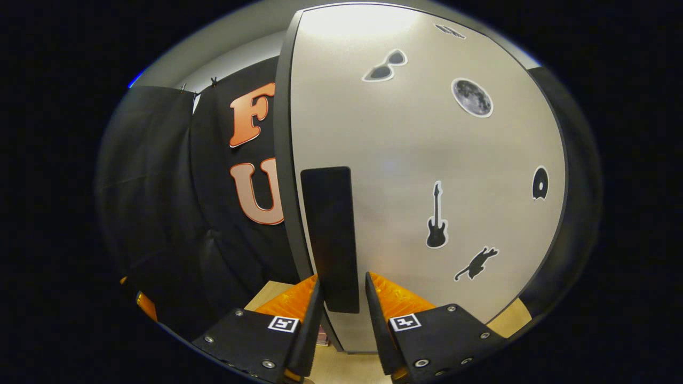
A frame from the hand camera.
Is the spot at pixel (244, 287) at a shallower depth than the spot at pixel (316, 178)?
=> Nope
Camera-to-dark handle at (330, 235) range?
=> 4.4 inches
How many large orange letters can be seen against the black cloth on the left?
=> There are two large orange letters.
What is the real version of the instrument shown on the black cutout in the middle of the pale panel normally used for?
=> It is used for playing music.
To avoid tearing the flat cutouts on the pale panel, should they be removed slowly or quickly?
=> Slowly
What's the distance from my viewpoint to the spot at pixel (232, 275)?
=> 24.2 inches
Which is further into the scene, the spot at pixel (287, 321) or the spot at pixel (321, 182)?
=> The spot at pixel (321, 182)
